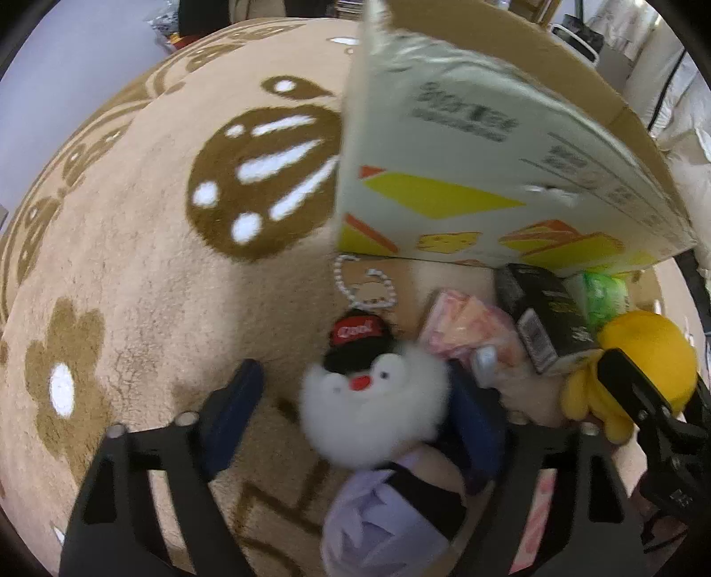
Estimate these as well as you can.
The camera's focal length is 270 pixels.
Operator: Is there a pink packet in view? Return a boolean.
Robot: True
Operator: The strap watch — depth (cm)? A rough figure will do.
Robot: I can't answer that: there isn't a strap watch in the photo.
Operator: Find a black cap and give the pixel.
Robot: (360, 353)
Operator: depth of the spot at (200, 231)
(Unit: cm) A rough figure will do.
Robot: 13 centimetres.
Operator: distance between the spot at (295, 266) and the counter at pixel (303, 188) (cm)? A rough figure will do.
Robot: No counter in view, so I can't say.
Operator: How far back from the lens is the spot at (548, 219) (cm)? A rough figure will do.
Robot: 9 centimetres.
